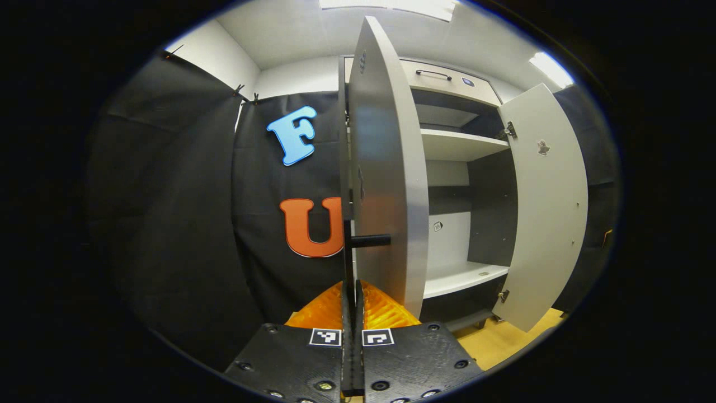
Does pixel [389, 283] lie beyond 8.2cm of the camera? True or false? true
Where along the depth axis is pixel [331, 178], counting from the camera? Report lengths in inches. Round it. roughly 31in
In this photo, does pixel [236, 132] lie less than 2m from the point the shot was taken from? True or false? true
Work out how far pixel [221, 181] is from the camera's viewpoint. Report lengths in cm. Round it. roughly 71cm
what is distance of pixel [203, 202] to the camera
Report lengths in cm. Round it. roughly 59cm
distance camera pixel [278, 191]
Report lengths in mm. roughly 779mm
